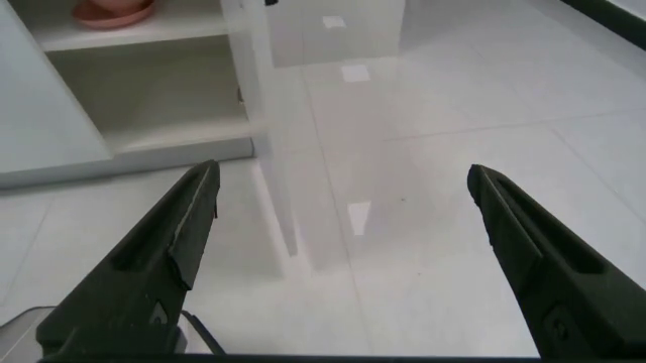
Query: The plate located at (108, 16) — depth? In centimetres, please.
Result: 69.9
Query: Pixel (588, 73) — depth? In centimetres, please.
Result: 127.7
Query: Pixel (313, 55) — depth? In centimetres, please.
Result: 134.7
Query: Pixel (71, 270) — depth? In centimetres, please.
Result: 78.4
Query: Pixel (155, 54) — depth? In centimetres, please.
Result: 113.9
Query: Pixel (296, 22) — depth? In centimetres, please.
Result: 125.6
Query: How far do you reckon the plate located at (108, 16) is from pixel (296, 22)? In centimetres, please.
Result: 70.8
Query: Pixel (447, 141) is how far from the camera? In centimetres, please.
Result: 104.8
